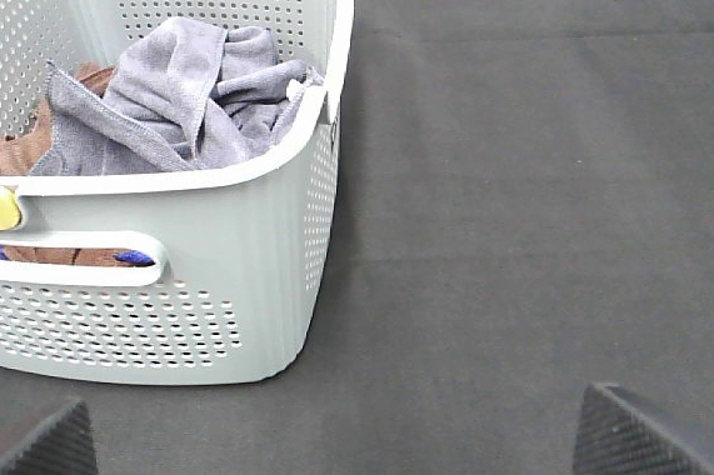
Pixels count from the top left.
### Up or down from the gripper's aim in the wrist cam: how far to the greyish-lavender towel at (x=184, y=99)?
1.2 inches up

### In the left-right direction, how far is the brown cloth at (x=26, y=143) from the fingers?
8.8 inches to the left

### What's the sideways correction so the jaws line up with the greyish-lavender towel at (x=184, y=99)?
4.1 inches to the left

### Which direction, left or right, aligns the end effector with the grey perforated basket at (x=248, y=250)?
left

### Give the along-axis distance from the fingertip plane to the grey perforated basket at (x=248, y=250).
7.0 inches

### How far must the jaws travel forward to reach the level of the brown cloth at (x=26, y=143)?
14.6 inches

